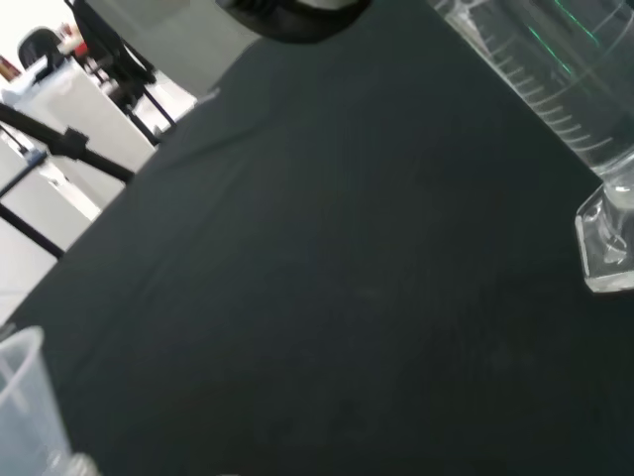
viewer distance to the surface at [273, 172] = 521 millimetres
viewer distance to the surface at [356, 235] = 370 millimetres
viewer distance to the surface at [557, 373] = 224 millimetres
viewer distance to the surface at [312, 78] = 649 millimetres
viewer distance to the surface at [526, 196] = 305 millimetres
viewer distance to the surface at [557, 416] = 212 millimetres
